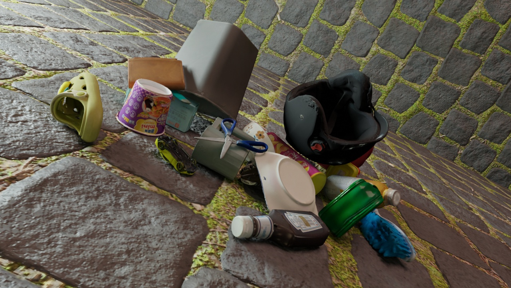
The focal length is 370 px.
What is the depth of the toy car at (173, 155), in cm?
73.7
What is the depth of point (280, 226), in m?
0.63
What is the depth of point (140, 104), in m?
0.78
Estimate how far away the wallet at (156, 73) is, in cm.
89.5
